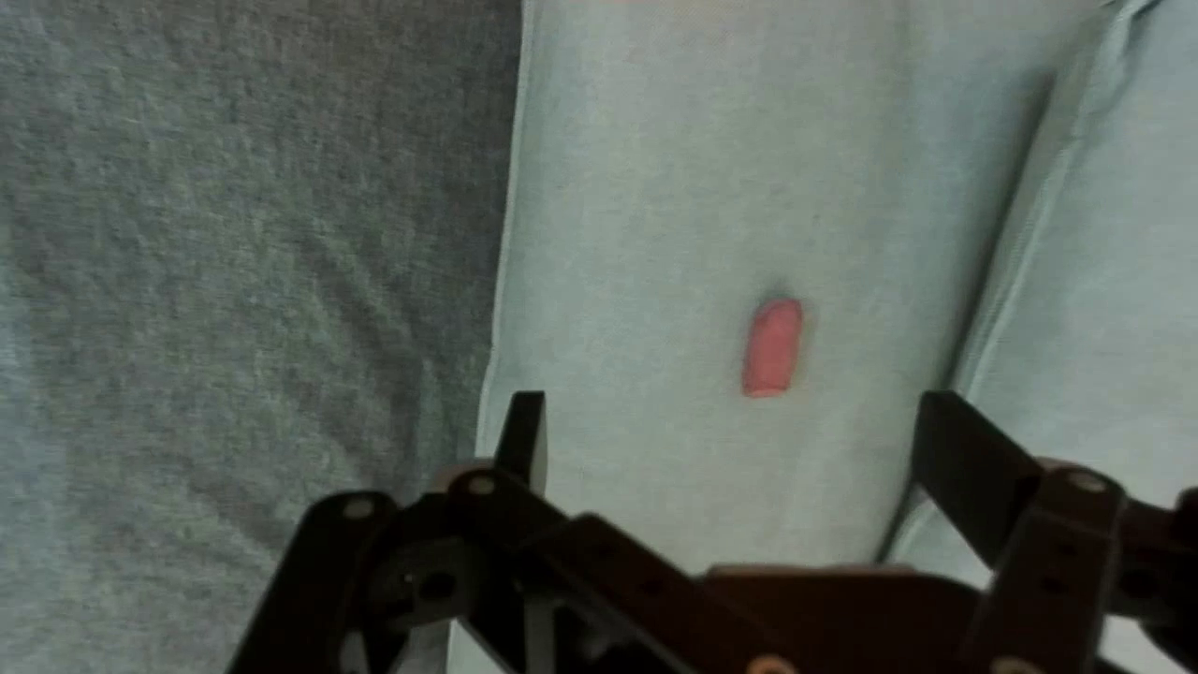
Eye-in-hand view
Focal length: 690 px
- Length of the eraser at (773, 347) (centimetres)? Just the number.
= 5.7
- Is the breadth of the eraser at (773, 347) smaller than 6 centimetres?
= yes
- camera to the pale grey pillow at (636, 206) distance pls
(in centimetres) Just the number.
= 33.2
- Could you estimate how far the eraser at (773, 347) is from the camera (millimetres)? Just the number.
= 358
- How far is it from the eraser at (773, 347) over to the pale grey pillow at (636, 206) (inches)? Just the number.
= 4.1
